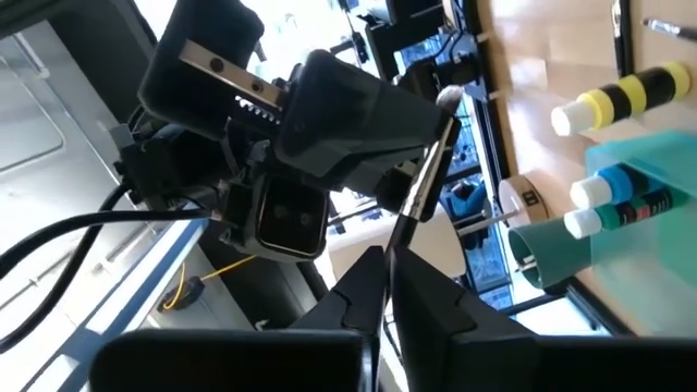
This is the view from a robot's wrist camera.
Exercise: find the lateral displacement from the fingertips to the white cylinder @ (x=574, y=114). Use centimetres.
The arm's lateral step to align the jaws with the white cylinder @ (x=574, y=114) is 17.8 cm to the right.
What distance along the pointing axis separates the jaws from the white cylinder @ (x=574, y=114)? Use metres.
In the pointing direction, the distance still to close between the jaws and the white cylinder @ (x=574, y=114) is 0.208 m.
